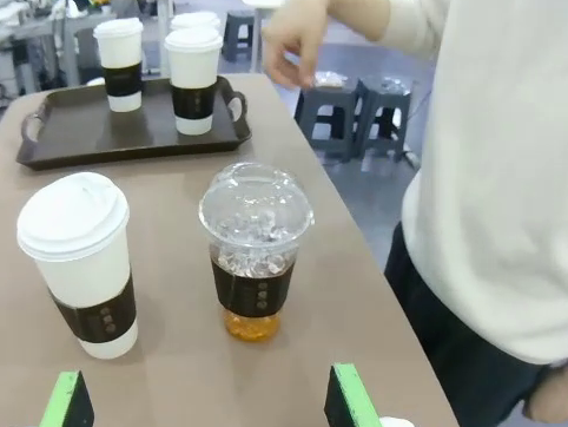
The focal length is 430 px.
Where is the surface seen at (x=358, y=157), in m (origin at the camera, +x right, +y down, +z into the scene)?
(0.432, -0.324, 2.428)

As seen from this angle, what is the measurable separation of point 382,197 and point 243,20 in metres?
2.143

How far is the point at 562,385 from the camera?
450mm

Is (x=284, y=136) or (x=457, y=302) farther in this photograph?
(x=284, y=136)

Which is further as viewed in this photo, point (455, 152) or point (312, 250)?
point (312, 250)

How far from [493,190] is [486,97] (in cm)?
9.8

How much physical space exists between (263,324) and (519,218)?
0.279 metres

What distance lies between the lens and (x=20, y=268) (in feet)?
1.475

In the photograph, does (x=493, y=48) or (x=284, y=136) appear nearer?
(x=493, y=48)

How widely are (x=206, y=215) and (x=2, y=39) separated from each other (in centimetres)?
309.4

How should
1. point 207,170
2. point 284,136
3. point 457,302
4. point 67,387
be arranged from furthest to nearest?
point 284,136 → point 207,170 → point 457,302 → point 67,387

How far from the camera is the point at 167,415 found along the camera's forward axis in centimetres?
33.8

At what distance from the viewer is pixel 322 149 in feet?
7.856

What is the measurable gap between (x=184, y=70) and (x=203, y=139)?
0.124 meters

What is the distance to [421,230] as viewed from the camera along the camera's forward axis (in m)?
0.551

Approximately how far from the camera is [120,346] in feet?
1.218

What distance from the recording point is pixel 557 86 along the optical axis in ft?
1.058

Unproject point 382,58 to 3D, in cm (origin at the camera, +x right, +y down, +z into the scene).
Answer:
(99.9, -156.1, 404.2)

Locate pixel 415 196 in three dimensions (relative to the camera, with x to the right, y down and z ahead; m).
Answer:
(0.190, -0.026, 0.600)

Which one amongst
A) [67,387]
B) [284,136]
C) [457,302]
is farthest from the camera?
[284,136]

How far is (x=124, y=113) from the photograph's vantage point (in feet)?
2.507

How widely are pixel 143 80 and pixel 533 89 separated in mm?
726

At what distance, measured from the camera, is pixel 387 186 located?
2.272 meters
